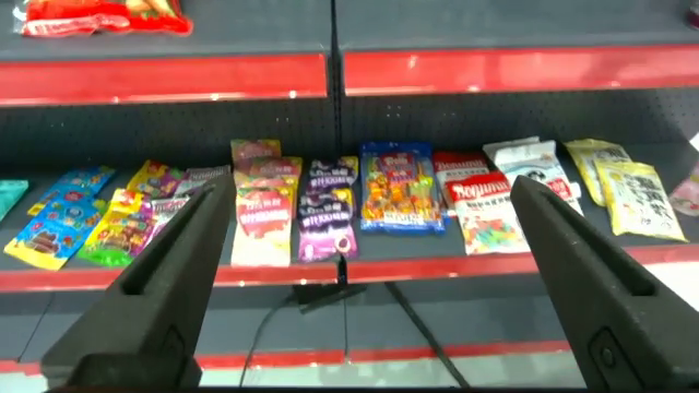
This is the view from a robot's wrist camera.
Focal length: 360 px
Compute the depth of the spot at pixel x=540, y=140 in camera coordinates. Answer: 0.843 meters
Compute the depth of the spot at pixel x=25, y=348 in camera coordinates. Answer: 1.043 meters
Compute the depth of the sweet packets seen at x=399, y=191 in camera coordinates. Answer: 0.721 meters
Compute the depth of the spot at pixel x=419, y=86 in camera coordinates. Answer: 0.367 meters
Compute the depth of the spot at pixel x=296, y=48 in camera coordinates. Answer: 0.355 meters
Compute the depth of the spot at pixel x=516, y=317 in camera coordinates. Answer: 0.984 meters
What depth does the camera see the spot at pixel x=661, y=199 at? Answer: 0.727 meters
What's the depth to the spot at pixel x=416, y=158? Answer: 0.775 meters
